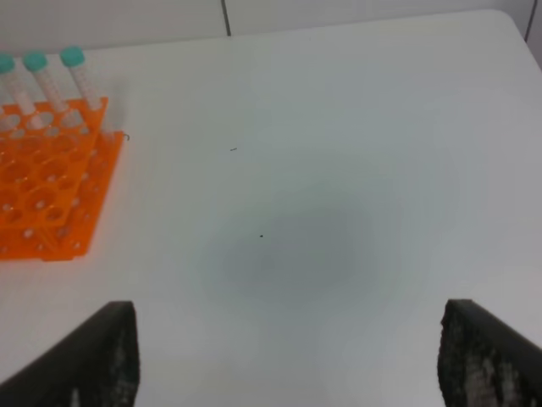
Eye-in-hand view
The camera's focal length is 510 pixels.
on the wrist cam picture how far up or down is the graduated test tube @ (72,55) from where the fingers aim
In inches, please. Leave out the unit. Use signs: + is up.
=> +0.6
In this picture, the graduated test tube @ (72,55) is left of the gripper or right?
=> left
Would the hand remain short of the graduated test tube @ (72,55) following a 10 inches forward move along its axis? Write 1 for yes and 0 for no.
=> 1
